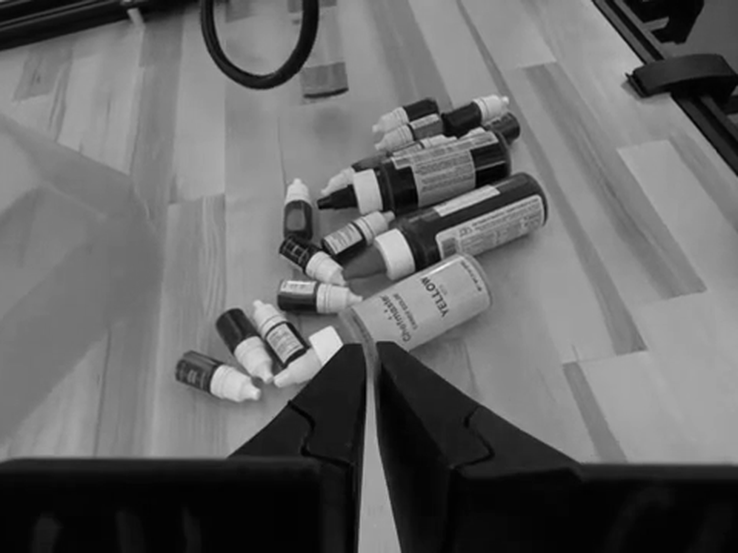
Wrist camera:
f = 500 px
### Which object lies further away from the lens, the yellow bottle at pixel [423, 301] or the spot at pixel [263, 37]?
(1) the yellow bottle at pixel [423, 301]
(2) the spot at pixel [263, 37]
(2) the spot at pixel [263, 37]

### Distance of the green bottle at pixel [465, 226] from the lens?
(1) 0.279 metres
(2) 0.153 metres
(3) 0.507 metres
(1) 0.279 metres

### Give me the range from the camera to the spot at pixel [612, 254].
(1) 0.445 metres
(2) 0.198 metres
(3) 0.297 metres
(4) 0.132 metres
(3) 0.297 metres

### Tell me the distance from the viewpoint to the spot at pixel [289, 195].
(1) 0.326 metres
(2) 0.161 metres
(1) 0.326 metres

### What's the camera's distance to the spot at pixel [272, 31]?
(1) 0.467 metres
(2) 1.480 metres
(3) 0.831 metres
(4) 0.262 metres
(1) 0.467 metres

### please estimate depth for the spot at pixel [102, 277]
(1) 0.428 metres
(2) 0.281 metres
(2) 0.281 metres

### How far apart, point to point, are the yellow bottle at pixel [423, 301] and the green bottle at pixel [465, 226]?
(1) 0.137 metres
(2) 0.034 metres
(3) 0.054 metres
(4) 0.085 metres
(3) 0.054 metres

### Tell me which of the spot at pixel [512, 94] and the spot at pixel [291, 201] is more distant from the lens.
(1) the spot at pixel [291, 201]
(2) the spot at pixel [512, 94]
(2) the spot at pixel [512, 94]

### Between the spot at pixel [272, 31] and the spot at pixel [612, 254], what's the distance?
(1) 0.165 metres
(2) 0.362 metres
(2) 0.362 metres

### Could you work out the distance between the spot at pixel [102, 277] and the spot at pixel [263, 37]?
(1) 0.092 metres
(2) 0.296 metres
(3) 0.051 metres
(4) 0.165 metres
(2) 0.296 metres

